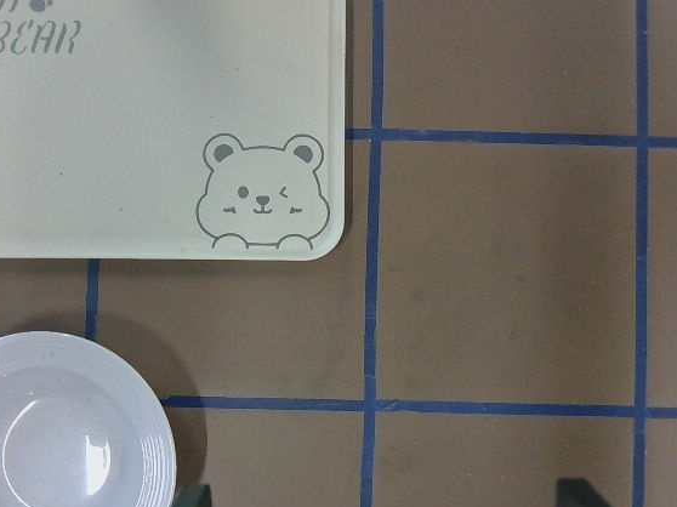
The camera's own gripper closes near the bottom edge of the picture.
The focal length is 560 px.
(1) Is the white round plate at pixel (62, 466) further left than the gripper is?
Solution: Yes
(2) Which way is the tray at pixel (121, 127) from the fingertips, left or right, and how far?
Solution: Left by 20.4 centimeters
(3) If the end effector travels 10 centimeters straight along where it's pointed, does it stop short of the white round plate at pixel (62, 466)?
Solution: Yes
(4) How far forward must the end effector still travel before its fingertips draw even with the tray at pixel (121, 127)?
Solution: Approx. 35.8 centimeters
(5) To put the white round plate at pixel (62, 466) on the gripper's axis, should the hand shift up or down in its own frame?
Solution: Down
